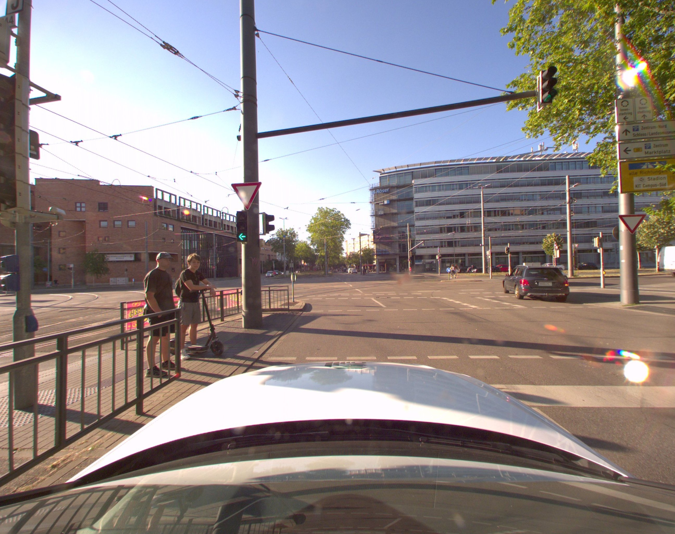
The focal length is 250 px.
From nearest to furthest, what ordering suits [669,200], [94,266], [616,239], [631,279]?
[669,200] < [631,279] < [94,266] < [616,239]

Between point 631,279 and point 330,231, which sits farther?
point 330,231

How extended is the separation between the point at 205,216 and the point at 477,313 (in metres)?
75.7

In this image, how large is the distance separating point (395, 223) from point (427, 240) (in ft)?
29.0

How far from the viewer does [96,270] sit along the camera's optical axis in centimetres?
4560

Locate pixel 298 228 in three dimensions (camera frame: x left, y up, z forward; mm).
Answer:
(4035, 3308, 23002)

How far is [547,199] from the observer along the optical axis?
56540mm

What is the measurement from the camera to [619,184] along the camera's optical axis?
9.52 meters

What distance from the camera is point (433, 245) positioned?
5866 cm

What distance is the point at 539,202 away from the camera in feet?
186

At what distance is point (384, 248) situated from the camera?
208 feet

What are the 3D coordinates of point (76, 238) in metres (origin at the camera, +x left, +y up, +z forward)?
(54.27, 5.38, 51.50)

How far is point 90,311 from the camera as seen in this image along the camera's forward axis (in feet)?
38.5

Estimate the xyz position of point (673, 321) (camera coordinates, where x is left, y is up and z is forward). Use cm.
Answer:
(-888, -149, 677)

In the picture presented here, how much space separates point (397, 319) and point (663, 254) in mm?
29732

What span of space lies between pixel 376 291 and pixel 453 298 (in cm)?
526

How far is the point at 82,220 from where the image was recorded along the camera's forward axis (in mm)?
50917

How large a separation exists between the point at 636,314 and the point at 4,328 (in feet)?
66.6

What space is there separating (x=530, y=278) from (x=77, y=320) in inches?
726

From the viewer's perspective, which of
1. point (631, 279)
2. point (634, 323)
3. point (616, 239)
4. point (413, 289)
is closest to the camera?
point (634, 323)

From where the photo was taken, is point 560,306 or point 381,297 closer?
point 560,306

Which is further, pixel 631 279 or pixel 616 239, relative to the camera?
pixel 616 239

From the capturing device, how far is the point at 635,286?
1524 cm
